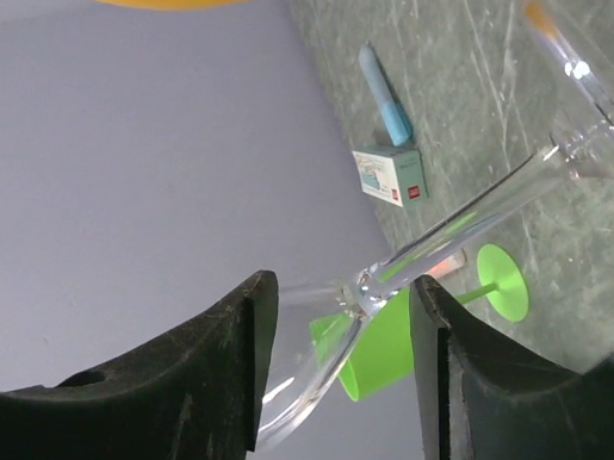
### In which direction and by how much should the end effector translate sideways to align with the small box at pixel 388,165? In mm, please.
29 mm right, approximately.

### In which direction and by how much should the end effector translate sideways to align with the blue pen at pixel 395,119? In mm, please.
36 mm right, approximately.

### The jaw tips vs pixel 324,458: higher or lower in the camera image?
The jaw tips are higher in the camera image.

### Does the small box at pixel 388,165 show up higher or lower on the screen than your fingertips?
The small box at pixel 388,165 is higher in the frame.

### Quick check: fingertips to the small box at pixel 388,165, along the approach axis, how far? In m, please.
0.322 m forward.

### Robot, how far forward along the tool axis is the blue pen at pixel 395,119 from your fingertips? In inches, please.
The blue pen at pixel 395,119 is 13.9 in ahead.

